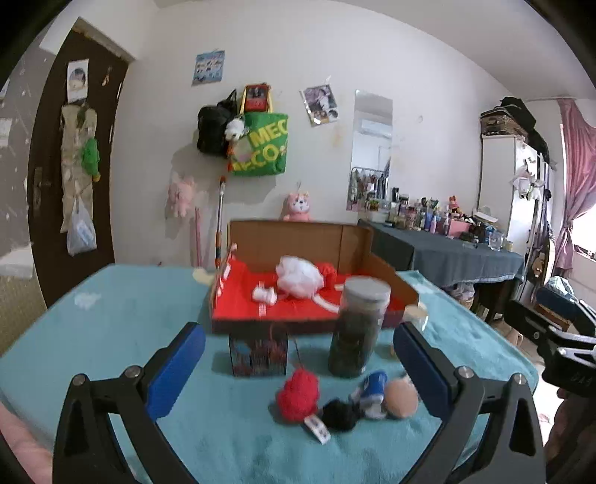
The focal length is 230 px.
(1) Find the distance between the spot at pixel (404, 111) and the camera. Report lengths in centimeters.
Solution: 128.4
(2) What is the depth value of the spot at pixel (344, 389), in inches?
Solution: 9.9
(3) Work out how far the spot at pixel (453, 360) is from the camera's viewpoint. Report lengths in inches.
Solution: 11.3
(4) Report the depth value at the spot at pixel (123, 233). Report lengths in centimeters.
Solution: 133.0
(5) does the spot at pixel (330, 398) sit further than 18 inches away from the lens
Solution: no
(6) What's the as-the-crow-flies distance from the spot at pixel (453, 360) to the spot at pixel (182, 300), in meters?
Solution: 0.517
